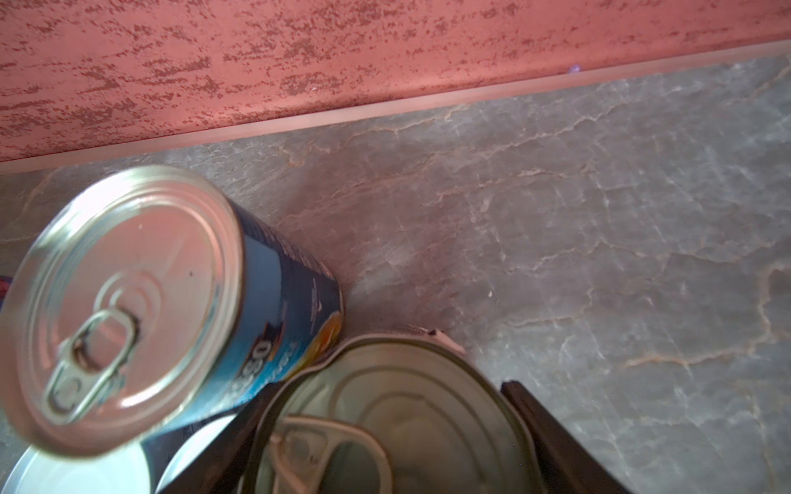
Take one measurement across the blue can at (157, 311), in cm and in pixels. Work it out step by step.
Actual span ≈ 8.6 cm
Opposite edges: (108, 177), (198, 420)
Span in pixels = √((198 - 108)² + (420 - 177)²) = 259 px
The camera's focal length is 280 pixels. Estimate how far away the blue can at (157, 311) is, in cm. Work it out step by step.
Distance = focal length · actual span / span in pixels = 280 · 8.6 / 259 = 9.3 cm
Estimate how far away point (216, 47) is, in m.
0.205
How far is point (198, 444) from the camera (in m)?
0.119
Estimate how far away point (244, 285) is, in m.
0.085
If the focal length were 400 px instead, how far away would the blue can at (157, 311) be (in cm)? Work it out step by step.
Distance = focal length · actual span / span in pixels = 400 · 8.6 / 259 = 13.3 cm
